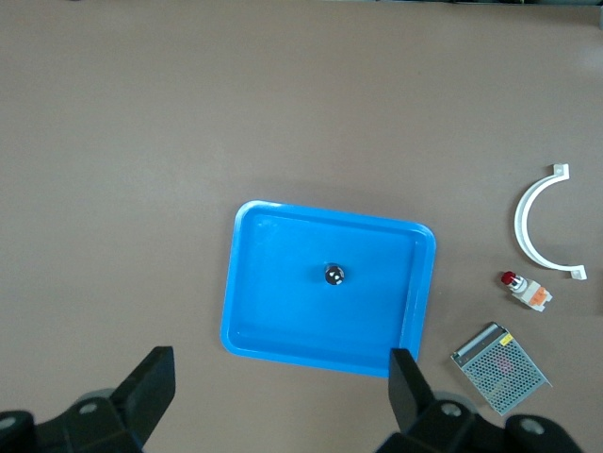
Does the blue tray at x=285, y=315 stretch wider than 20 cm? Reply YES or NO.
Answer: YES.
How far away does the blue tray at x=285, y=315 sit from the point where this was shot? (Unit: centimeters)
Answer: 63.7 cm.
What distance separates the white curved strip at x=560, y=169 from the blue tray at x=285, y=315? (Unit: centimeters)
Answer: 52.3 cm.
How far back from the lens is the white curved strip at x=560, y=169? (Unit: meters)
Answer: 0.602 m.
